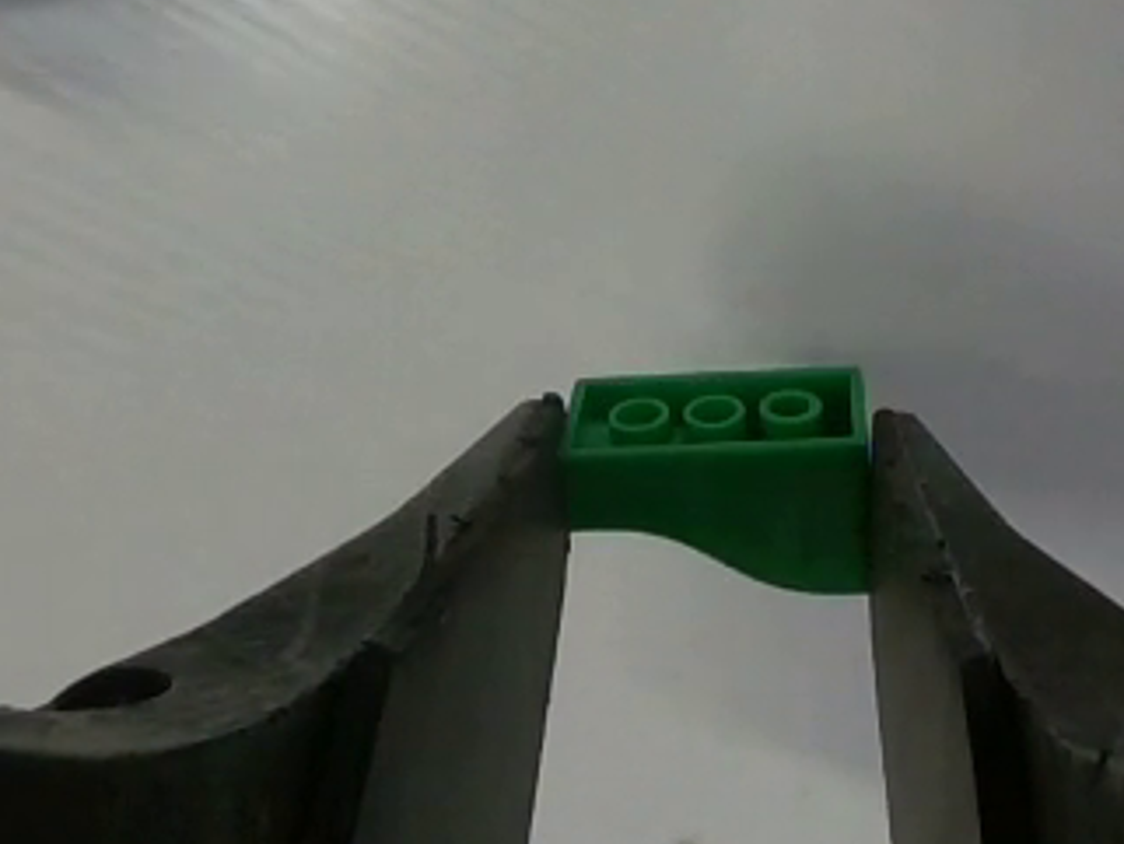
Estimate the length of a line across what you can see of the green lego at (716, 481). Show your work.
Real size: about 2.0 cm
Opposite edges: (716, 372), (716, 558)
Size in the image = 558 - 372 = 186 px
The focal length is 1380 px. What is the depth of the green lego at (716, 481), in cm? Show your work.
Distance from the camera = focal length * real size / size in the image = 1380 * 2.0 / 186 = 14.8 cm
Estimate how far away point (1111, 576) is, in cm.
18.8
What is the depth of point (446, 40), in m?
0.162
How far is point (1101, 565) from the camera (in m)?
0.188
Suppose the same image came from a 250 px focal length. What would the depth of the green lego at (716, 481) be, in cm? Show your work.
Distance from the camera = focal length * real size / size in the image = 250 * 2.0 / 186 = 2.7 cm
